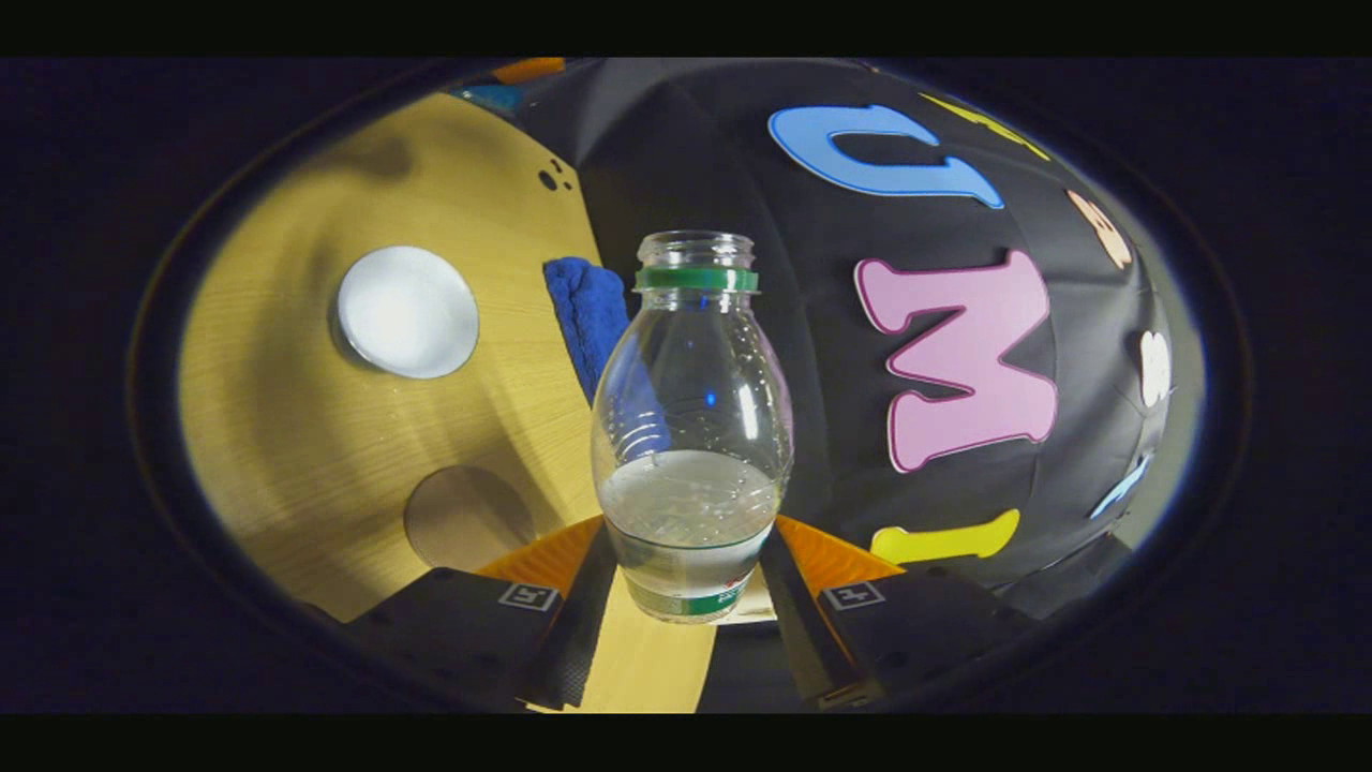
How wide is the bottle where the fingers would close on it?
1. 37 mm
2. 90 mm
3. 58 mm
Answer: 3
Where along the depth axis is the bottle, counting from the camera?
1. 86 mm
2. 202 mm
3. 132 mm
4. 310 mm
Answer: 1
